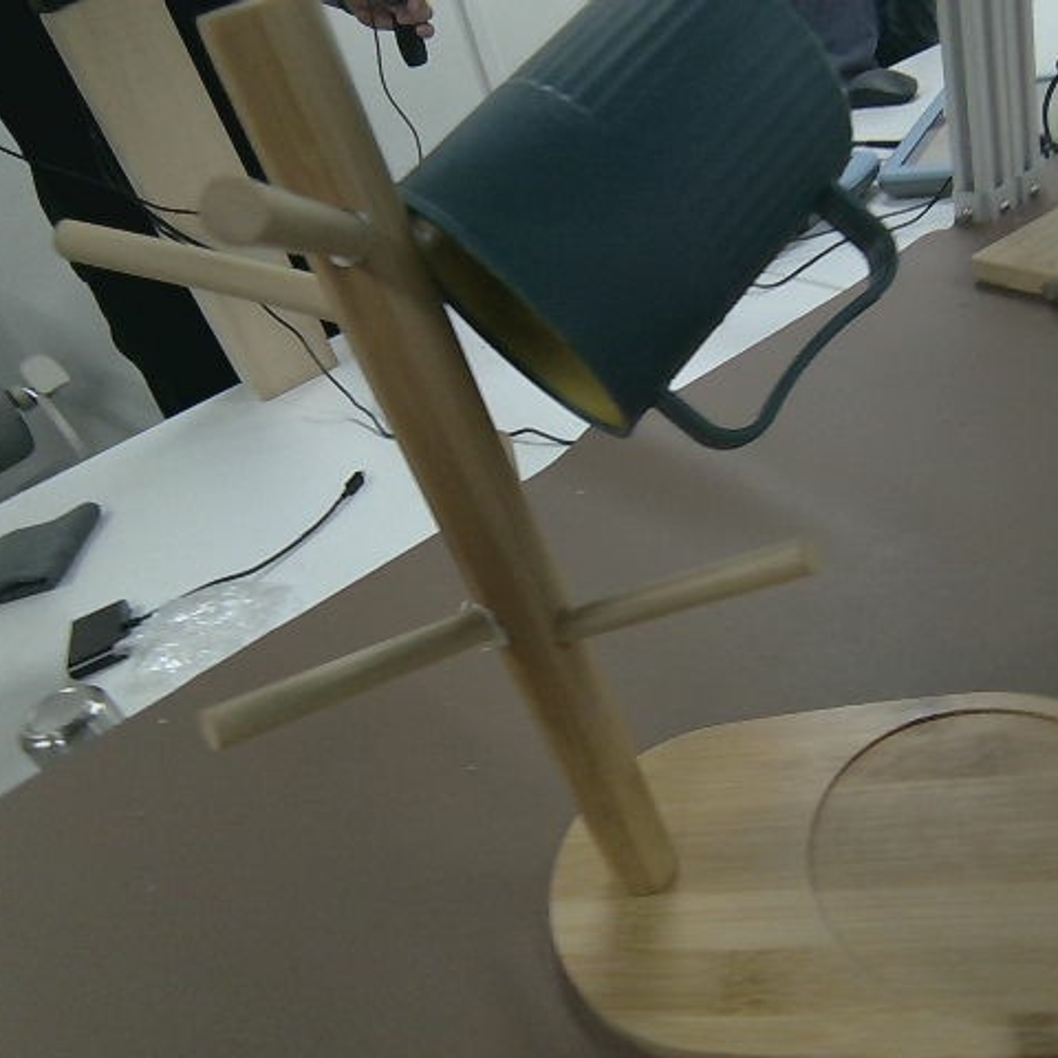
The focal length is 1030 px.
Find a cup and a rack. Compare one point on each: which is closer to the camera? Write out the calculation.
Cup: at (635, 199), depth ≈ 23.4 cm
Rack: at (895, 880), depth ≈ 33.2 cm
Depths: 23.4 < 33.2
Answer: cup
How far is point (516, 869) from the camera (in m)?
0.382
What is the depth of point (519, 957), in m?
0.352
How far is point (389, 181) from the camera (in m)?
0.219
